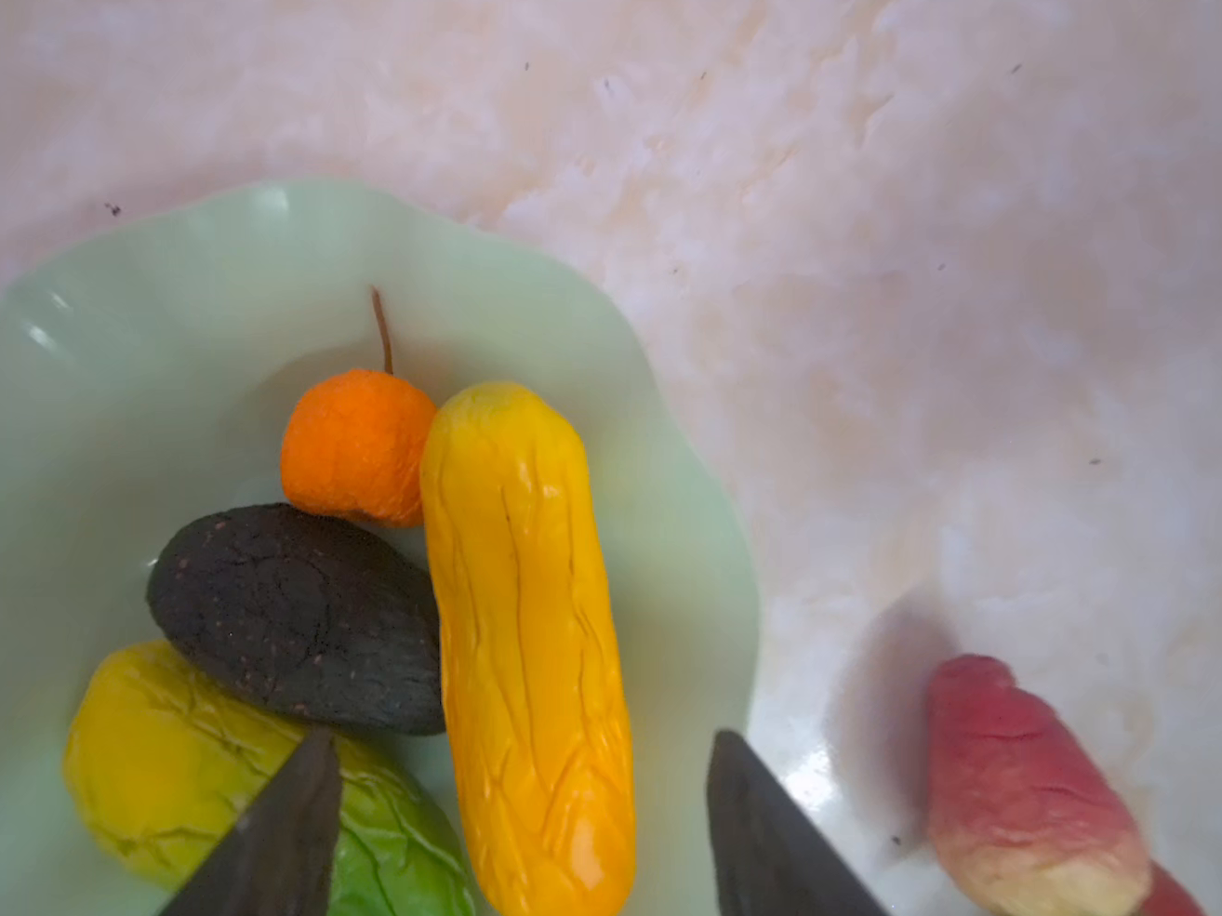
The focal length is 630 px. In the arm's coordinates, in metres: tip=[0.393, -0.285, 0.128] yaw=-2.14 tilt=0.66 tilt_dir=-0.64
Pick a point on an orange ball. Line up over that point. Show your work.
Orange ball: pixel (359, 424)
Going straight down, the gripper lands at: (503, 695)
Error right in the image ≈ -0.038 m
Error up in the image ≈ 0.061 m
Image right, in the arm's axes = (cos(yaw), sin(yaw)) = (cos(-2.14), sin(-2.14)) = (-0.539, -0.842)
Image up, in the arm's axes = (-sin(yaw), cos(yaw)) = (0.842, -0.539)
Move = error right × image right + error up × image up = -0.038 × (-0.539, -0.842) + 0.061 × (0.842, -0.539) = (0.072, -0.001) m
New position = tip + move = (0.393, -0.285) + (0.072, -0.001) = (0.465, -0.286) m
Distance to move = √(0.072² + (-0.001)²) = 0.072 m
Lined up before moving (within 0.02 m)? 0.072 ≥ 0.02, so no
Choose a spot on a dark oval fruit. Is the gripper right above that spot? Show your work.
Dark oval fruit: pixel (285, 599)
Going straight down, the gripper lands at: (503, 695)
Error right in the image ≈ -0.055 m
Error up in the image ≈ 0.019 m
Image right, in the arm's axes = (cos(yaw), sin(yaw)) = (cos(-2.14), sin(-2.14)) = (-0.539, -0.842)
Image up, in the arm's axes = (-sin(yaw), cos(yaw)) = (0.842, -0.539)
Move = error right × image right + error up × image up = -0.055 × (-0.539, -0.842) + 0.019 × (0.842, -0.539) = (0.046, 0.036) m
New position = tip + move = (0.393, -0.285) + (0.046, 0.036) = (0.439, -0.249) m
Distance to move = √(0.046² + 0.036²) = 0.058 m
Lined up (within 0.02 m)? 0.058 ≥ 0.02, so no
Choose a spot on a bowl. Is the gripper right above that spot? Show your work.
Bowl: pixel (92, 420)
Going straight down, the gripper lands at: (503, 695)
Error right in the image ≈ -0.114 m
Error up in the image ≈ 0.063 m
Image right, in the arm's axes = (cos(yaw), sin(yaw)) = (cos(-2.14), sin(-2.14)) = (-0.539, -0.842)
Image up, in the arm's axes = (-sin(yaw), cos(yaw)) = (0.842, -0.539)
Move = error right × image right + error up × image up = -0.114 × (-0.539, -0.842) + 0.063 × (0.842, -0.539) = (0.114, 0.062) m
New position = tip + move = (0.393, -0.285) + (0.114, 0.062) = (0.507, -0.223) m
Distance to move = √(0.114² + 0.062²) = 0.130 m
Lined up (within 0.02 m)? 0.130 ≥ 0.02, so no
